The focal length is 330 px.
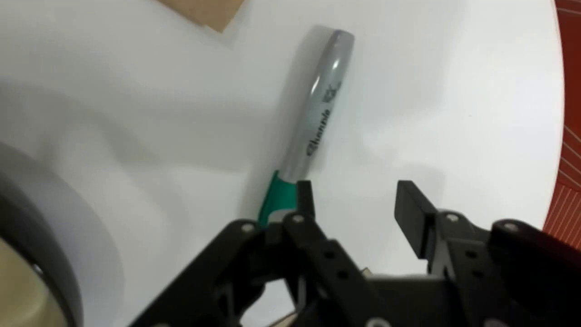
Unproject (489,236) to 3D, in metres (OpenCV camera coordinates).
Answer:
(0.072, 0.026, 0.122)

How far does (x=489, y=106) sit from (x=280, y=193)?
0.433ft

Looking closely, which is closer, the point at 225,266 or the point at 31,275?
the point at 225,266

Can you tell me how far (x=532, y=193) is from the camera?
0.719 feet

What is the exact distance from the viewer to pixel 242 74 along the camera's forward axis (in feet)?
0.58

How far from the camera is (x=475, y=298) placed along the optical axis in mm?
77

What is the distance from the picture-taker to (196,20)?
166 mm

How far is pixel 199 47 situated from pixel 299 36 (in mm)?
52

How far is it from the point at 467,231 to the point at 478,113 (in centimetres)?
10.6

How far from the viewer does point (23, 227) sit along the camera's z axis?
15.9 centimetres

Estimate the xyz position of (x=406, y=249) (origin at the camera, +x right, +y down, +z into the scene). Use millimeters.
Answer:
(78, 58, 230)

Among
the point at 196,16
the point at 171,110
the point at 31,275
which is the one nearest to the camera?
the point at 196,16

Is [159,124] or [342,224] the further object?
[342,224]

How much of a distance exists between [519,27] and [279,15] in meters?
0.13

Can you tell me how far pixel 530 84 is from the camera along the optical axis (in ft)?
0.62

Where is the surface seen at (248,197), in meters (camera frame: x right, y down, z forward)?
(-0.028, 0.020, 0.208)

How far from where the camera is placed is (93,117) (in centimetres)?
18.3

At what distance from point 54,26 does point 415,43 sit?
18.2 cm

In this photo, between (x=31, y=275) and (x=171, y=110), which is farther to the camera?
(x=31, y=275)

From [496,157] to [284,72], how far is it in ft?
0.46

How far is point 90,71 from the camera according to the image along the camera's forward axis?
0.568ft

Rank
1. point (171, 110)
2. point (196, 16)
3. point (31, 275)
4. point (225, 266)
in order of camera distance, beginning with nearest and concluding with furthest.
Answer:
point (225, 266)
point (196, 16)
point (171, 110)
point (31, 275)

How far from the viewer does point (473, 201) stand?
21.9cm
